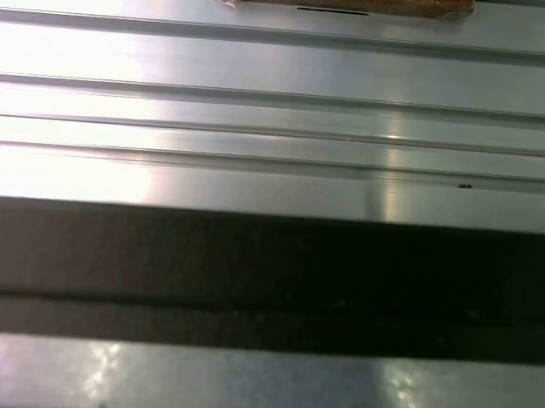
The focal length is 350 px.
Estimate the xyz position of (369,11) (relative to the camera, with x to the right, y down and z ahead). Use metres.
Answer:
(0.060, -0.119, 0.213)

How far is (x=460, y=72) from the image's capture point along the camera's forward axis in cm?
21.4

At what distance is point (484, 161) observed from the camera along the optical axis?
214 mm

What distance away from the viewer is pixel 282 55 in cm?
21.2

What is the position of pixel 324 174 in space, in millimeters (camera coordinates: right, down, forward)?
(32, -18, 212)

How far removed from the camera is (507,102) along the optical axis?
0.701ft

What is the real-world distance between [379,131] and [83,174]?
0.182 m

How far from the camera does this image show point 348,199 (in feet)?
0.694

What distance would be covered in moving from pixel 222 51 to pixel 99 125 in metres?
0.087

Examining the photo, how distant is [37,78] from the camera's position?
0.680 feet

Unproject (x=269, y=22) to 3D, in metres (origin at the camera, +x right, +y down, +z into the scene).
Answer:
(-0.002, -0.112, 0.212)

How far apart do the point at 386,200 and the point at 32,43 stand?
23.4cm

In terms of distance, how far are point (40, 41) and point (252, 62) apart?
0.129 meters

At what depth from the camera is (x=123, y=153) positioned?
210mm

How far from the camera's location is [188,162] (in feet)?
0.693

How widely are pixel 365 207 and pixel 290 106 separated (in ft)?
0.252

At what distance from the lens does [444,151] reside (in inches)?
8.44

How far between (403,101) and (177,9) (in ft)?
0.489
